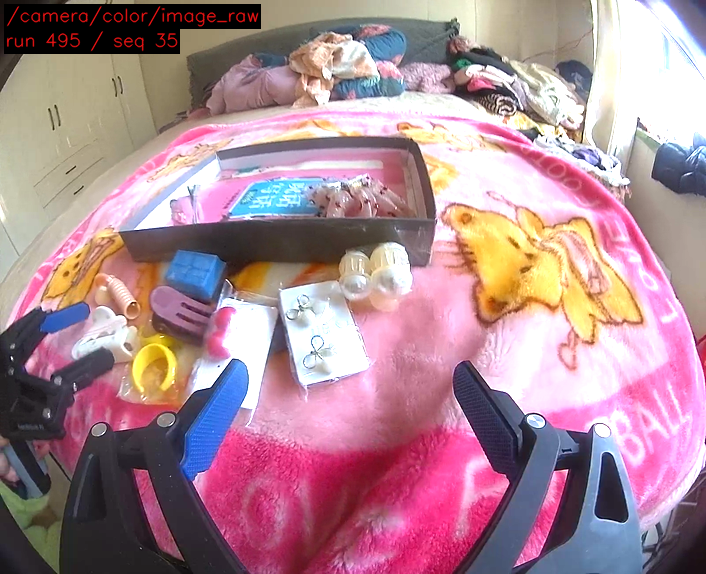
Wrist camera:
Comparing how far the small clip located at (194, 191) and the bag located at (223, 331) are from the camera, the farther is the small clip.
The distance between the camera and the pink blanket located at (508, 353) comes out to 5 inches.
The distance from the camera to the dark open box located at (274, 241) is 7 inches.
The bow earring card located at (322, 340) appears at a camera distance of 6 inches.
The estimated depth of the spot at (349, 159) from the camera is 14 inches.
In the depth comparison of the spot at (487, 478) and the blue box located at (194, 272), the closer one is the spot at (487, 478).
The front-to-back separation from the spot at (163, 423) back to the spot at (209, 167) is 11 inches.
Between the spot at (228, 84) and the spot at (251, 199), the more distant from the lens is the spot at (228, 84).
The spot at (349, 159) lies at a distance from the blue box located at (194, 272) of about 10 inches.
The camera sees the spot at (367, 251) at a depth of 7 inches.
